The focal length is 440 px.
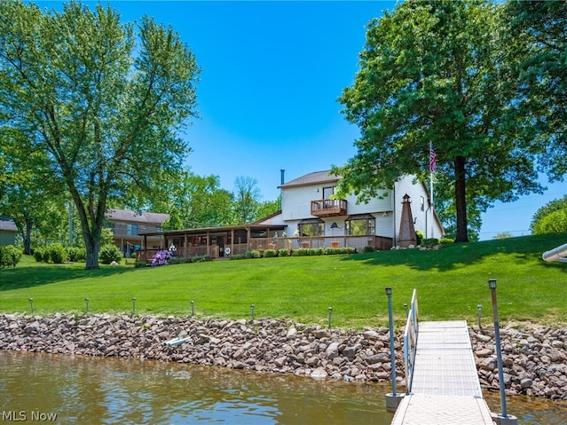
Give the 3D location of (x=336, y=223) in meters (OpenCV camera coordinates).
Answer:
(3.96, 0.79, 33.04)

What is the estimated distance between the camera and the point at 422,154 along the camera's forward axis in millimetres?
24477

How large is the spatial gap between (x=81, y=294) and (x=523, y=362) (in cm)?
1814

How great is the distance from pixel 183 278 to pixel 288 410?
1496cm

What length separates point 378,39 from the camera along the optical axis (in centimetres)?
2541

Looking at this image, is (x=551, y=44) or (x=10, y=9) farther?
(x=10, y=9)

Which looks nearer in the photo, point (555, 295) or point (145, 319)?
point (555, 295)

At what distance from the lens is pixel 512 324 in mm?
11154

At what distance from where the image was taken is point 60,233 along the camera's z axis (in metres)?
54.6

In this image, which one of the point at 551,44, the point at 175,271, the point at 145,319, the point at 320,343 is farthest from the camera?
the point at 175,271

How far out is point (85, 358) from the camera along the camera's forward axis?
13.4 meters

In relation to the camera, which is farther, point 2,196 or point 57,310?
point 2,196

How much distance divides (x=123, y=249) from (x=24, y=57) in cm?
3542

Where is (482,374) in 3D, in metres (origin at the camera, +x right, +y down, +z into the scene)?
(4.22, 3.45, 9.43)

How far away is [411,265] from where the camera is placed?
1857 centimetres

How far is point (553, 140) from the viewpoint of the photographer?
2209cm

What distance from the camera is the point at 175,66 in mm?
31587

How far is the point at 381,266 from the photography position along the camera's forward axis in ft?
63.0

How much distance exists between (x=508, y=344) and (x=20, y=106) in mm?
29165

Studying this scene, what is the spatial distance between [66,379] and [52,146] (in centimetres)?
2243

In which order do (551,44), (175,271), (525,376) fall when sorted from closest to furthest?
1. (525,376)
2. (551,44)
3. (175,271)

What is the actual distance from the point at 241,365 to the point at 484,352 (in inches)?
234

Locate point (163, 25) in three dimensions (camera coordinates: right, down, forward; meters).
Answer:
(-8.52, -13.31, 31.59)
